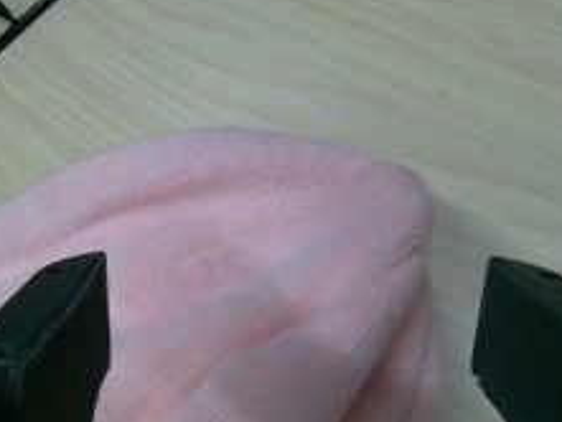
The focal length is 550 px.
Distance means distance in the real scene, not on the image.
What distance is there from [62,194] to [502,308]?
0.147 metres

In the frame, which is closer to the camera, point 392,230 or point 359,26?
point 392,230

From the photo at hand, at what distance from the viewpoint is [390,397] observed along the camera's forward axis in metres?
0.141

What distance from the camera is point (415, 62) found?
22.5 centimetres

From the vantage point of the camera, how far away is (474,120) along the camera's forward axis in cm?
20.8

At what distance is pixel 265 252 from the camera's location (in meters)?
0.162

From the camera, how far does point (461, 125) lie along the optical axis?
20.8cm

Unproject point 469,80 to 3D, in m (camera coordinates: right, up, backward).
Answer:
(0.070, 0.049, -0.217)

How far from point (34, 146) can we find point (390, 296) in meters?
0.178

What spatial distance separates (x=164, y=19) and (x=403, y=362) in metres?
0.198

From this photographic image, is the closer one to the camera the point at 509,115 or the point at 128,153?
the point at 128,153

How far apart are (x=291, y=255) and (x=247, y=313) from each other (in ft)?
0.072

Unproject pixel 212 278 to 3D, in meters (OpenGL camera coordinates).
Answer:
(-0.021, -0.020, -0.165)

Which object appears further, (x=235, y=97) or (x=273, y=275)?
(x=235, y=97)

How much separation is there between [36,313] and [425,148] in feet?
0.531

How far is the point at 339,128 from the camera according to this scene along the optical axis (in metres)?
0.216

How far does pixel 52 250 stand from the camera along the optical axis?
0.606ft

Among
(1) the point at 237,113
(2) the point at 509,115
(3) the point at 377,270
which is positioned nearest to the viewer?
(3) the point at 377,270

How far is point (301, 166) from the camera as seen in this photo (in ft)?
0.554

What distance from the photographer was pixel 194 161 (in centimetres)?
17.7

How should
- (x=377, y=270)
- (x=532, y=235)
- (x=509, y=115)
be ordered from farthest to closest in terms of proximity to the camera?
(x=509, y=115)
(x=532, y=235)
(x=377, y=270)

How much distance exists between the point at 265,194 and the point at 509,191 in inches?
3.30

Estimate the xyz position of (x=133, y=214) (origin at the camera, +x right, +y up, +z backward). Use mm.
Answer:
(-49, -1, -181)
